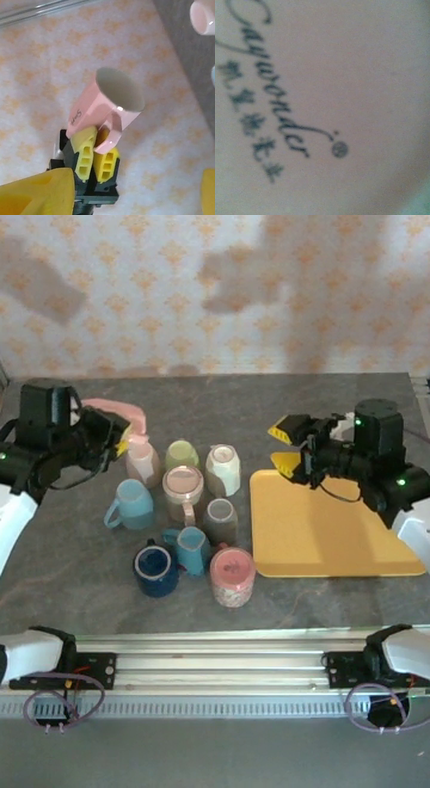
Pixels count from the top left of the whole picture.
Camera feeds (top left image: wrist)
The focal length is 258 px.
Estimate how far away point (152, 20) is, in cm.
87.9
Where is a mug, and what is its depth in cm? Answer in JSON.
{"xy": [98, 105], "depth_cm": 32.4}
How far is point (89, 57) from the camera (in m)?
0.823
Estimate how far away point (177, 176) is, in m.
0.792
